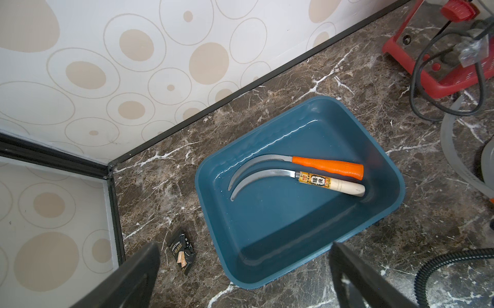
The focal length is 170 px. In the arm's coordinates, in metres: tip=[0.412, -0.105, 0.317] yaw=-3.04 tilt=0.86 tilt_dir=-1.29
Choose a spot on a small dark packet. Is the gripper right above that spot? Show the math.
Small dark packet: at (181, 246)
Where the gripper would land: (272, 232)
Error right in the image ≈ -0.199 m
Error up in the image ≈ -0.028 m
Image right, in the arm's axes = (cos(yaw), sin(yaw)) = (cos(-3.04), sin(-3.04)) = (-0.995, -0.101)
Image up, in the arm's axes = (-sin(yaw), cos(yaw)) = (0.101, -0.995)
Move = error right * image right + error up * image up = -0.199 * (-0.995, -0.101) + (-0.028) * (0.101, -0.995) = (0.195, 0.048) m
Target = tip + move = (0.412, -0.105) + (0.195, 0.048) = (0.607, -0.057) m
Length of the move = sqrt(0.195^2 + 0.048^2) = 0.201 m
Lined up (within 0.02 m)? 0.201 >= 0.02, so no
